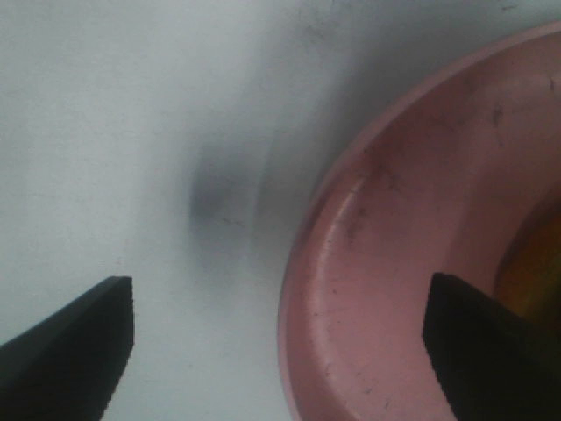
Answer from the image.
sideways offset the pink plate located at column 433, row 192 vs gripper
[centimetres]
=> Just about 6.0 cm right.
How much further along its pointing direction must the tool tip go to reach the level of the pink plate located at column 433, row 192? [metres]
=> Looks like 0.055 m.
